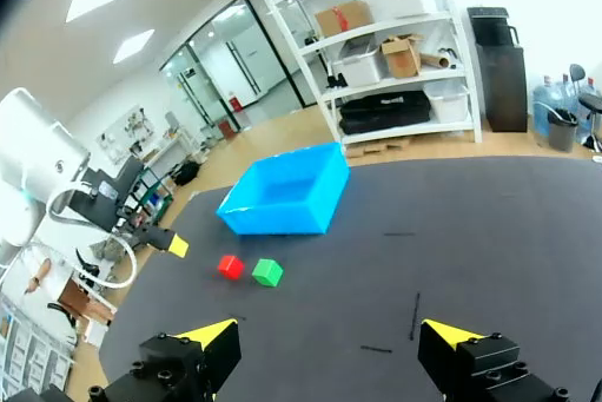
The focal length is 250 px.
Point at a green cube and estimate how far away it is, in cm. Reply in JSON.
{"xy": [266, 272], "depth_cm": 35.8}
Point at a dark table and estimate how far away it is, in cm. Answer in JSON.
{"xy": [504, 270], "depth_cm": 24.5}
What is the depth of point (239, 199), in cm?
49.2
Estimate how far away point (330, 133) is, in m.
2.367
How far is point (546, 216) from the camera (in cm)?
25.7
